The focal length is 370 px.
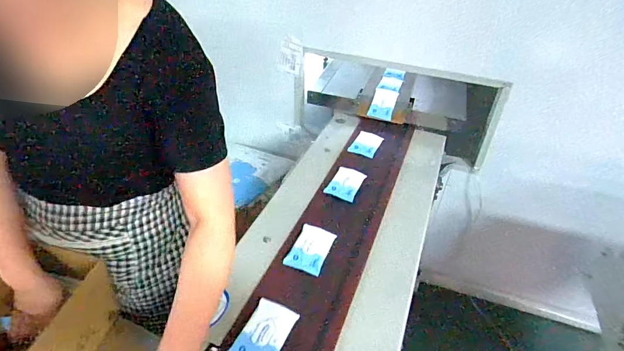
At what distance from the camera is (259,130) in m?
1.996

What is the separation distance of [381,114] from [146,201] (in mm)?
1232

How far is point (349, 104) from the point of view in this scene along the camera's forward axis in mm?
1788

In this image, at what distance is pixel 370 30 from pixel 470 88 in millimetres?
493

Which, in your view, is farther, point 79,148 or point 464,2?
point 464,2

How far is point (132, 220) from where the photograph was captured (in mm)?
745

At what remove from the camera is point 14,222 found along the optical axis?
709 mm

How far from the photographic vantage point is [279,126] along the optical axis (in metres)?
1.969

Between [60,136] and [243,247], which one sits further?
[243,247]

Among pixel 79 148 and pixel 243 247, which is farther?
pixel 243 247

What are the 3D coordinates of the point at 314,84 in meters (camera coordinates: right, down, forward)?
(0.014, -0.476, 1.934)

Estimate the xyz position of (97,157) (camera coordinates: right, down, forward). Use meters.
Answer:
(-0.399, -0.034, 0.689)

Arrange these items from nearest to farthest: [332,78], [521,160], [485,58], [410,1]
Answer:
[521,160] < [485,58] < [410,1] < [332,78]

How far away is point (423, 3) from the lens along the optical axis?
1.393m

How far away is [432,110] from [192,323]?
1590 millimetres

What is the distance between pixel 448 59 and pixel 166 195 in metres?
1.089

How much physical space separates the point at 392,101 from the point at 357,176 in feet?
1.967

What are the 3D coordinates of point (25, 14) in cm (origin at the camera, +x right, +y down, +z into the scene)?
(-40.6, -22.7, 52.5)

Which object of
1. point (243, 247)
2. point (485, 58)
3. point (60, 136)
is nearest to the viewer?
point (60, 136)

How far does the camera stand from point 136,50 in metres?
0.637

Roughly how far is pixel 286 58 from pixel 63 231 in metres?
1.263

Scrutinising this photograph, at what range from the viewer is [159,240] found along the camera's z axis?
0.793 m

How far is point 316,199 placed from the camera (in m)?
1.165
